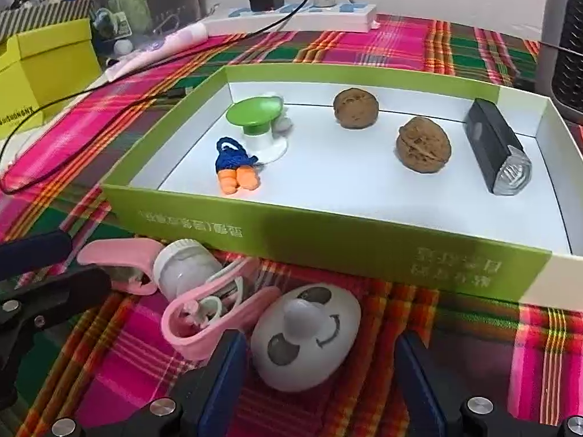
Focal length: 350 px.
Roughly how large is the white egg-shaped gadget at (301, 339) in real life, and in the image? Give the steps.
Physical span ≈ 4.4 cm
Edges: (269, 387), (338, 286)
Span in the image = √((338 − 269)² + (387 − 286)²) = 122 px
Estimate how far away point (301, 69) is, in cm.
22.3
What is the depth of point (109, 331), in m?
0.140
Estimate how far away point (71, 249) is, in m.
0.155
